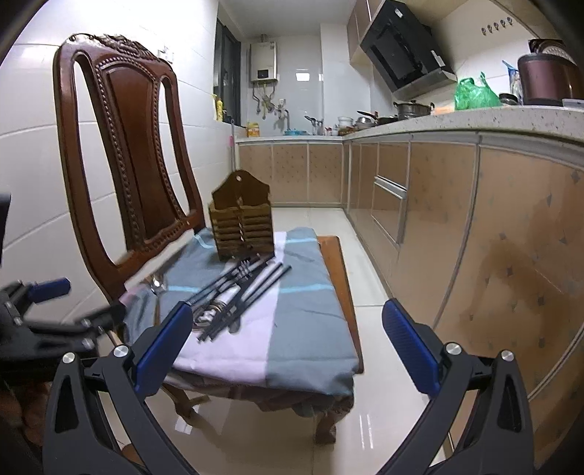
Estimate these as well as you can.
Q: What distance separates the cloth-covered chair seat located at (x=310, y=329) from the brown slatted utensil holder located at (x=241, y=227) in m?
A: Around 0.288m.
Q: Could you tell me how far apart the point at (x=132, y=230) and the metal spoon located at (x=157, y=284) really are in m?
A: Around 0.125m.
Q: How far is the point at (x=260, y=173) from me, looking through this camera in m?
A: Around 2.413m.
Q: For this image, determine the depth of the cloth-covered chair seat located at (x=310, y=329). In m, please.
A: Around 0.297m.
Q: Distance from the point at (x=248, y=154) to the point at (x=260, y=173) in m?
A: Around 0.247m.
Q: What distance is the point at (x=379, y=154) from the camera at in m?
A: Around 1.100m.
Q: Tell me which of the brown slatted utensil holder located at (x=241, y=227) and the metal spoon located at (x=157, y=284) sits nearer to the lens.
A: The metal spoon.
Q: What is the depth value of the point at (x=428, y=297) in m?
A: Around 0.621m.
